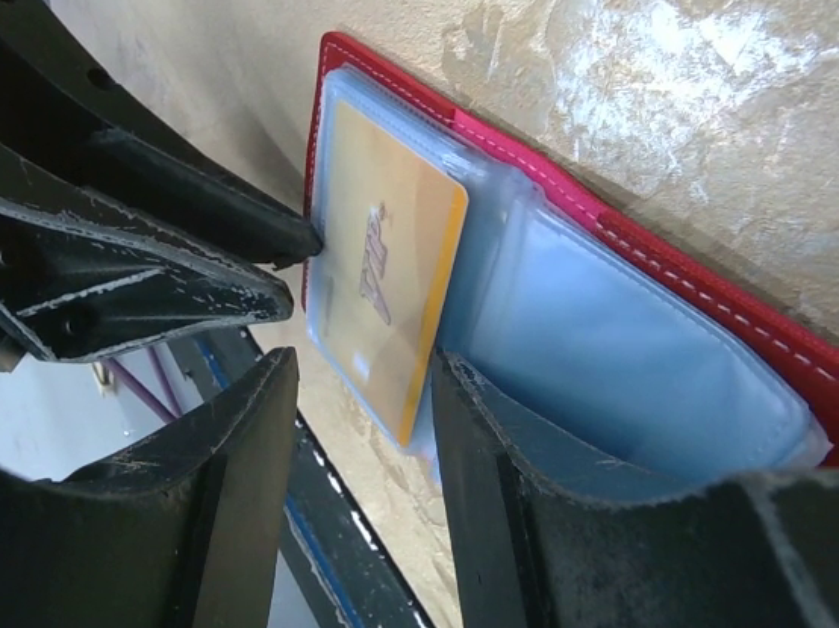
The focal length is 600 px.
In the pointing direction, the distance still to close between the jaws and the tan-gold credit card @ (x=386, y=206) is 0.03 m.
The side offset from the fingertips to the red cover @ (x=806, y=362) works out to 0.07 m right.
Measured from the camera, the red cover is 0.09 m away.
